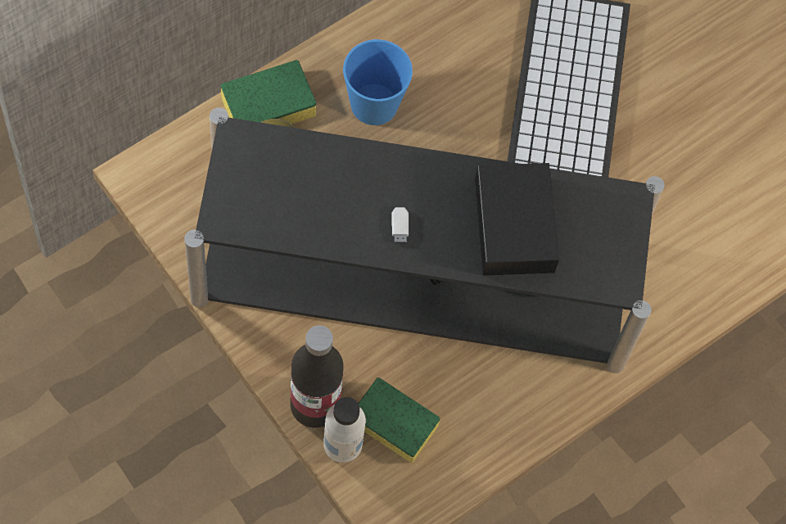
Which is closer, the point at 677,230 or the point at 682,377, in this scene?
the point at 677,230

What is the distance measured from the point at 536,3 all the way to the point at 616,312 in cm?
43.9

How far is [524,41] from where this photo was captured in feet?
8.774

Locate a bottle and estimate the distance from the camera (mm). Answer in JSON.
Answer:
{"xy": [344, 430], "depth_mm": 2344}

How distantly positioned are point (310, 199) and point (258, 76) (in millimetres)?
292

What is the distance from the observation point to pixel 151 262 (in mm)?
3320

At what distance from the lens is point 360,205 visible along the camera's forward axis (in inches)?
93.02

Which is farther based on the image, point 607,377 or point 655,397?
point 655,397

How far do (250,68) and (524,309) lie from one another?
0.872 m

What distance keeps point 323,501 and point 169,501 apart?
0.240 m

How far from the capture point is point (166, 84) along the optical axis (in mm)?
3071

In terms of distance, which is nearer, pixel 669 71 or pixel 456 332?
pixel 456 332

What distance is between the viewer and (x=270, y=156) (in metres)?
2.380

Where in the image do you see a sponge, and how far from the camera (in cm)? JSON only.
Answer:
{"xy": [397, 419], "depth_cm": 243.6}

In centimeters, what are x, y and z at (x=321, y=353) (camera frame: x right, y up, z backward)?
(-7.9, -10.1, -225.7)

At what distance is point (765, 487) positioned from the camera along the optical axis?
10.604 ft

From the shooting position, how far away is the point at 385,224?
7.727ft

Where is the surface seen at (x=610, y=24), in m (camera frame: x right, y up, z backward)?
(0.285, 0.312, -2.672)

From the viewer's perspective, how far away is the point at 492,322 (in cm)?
251.2
